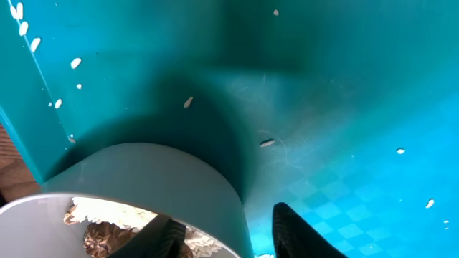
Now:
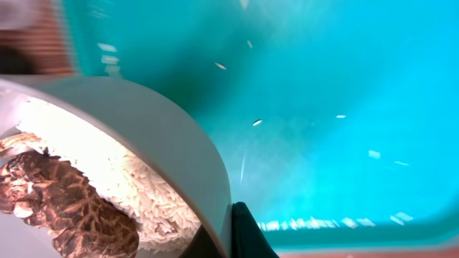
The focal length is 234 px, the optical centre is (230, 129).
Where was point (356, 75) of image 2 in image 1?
[446, 94]
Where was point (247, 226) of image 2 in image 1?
on the gripper
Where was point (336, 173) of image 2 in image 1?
[363, 216]
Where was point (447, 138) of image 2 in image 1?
out of view
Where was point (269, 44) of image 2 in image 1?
[309, 21]
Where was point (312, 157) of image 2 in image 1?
[335, 195]
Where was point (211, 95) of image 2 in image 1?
[196, 95]
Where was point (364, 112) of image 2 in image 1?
[436, 149]
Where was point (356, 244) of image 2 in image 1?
out of view
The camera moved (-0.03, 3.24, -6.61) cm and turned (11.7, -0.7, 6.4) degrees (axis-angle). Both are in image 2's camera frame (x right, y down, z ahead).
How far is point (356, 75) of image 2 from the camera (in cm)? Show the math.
Match in image 1: (446, 94)
Lens distortion: small
With the camera's turn undone = (446, 94) rotated by (-11.7, 0.7, -6.4) degrees = (444, 118)
Parallax in x = 444 - 356 = 88 px
Pixels from centre = 444 - 230 = 214 px
Depth = (focal length * move right - pixels from centre * move ahead) / parallax = (234 * (-0.03) - 214 * (-6.61)) / 88 = (-7.02 - (-1414.54)) / 88 = 1407.52 / 88 = 16.0 cm
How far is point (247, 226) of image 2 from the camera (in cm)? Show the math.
Match in image 1: it moves with the camera, so can't triangulate
Depth ≈ 7.0 cm
